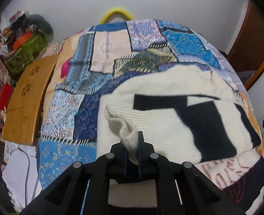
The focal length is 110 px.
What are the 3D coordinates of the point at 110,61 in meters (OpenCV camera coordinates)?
(-0.085, -0.184, 0.398)

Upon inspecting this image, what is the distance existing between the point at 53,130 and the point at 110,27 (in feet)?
1.961

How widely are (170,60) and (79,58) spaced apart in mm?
340

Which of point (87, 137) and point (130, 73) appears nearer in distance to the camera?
point (87, 137)

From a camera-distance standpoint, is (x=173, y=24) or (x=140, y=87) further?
(x=173, y=24)

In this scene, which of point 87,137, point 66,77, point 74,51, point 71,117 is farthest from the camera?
point 74,51

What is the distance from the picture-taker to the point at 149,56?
362mm

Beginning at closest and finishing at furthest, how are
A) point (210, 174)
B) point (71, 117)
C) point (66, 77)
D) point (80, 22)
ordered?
point (210, 174) < point (71, 117) < point (66, 77) < point (80, 22)

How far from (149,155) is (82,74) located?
35.9 centimetres

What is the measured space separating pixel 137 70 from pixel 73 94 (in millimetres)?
192

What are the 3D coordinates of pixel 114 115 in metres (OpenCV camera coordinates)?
(-0.024, 0.011, 0.148)

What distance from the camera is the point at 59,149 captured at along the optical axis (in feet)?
0.629

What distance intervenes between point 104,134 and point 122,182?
3.18 inches

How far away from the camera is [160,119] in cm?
15.8

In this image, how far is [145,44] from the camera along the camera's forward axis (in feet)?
1.340

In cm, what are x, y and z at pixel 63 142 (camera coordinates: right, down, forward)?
(-15.6, 8.1, 20.1)

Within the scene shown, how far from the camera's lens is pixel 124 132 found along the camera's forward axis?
110 mm

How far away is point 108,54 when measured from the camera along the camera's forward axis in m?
0.412

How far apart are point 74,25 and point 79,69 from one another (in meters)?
1.159

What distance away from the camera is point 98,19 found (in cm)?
91.7

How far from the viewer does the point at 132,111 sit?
6.78 inches

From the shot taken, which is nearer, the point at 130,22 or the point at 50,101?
the point at 50,101

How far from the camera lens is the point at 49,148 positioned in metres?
0.186
